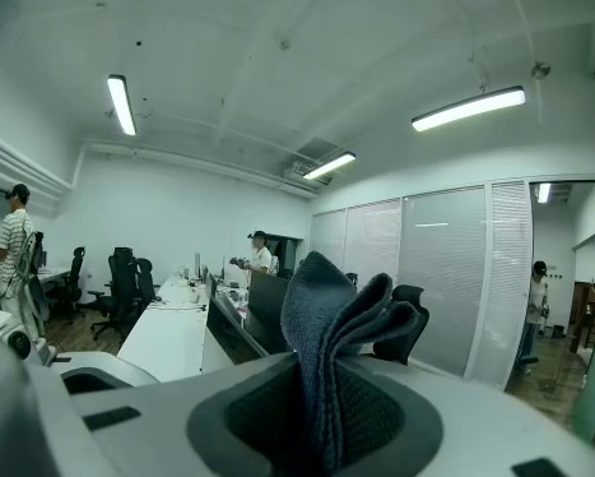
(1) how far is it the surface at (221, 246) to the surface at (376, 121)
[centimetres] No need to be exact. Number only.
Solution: 363
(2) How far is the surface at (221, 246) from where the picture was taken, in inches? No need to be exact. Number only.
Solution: 148
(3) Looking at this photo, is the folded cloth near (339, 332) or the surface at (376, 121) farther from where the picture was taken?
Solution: surface at (376, 121)
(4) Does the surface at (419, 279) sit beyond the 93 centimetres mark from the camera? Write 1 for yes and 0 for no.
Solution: 1
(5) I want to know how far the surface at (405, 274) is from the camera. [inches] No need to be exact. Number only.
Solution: 95
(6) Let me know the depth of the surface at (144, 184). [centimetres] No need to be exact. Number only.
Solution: 305
